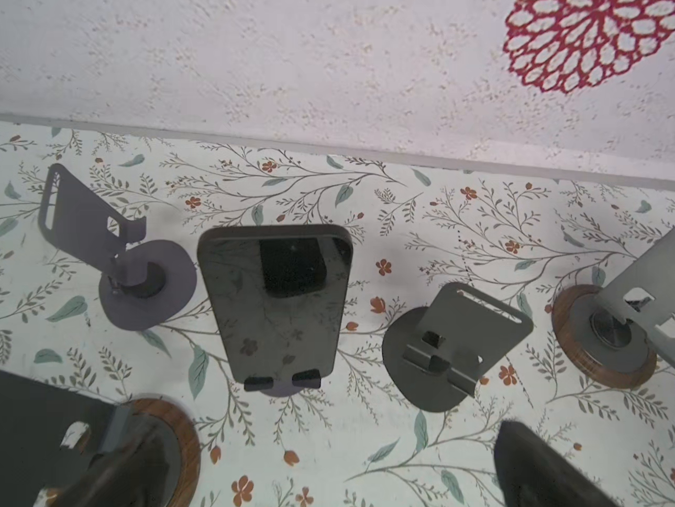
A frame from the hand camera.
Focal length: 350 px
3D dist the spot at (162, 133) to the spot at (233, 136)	0.084 m
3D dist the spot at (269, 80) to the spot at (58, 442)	0.354 m
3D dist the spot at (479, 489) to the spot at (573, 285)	0.212 m
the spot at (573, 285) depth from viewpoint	0.363 m
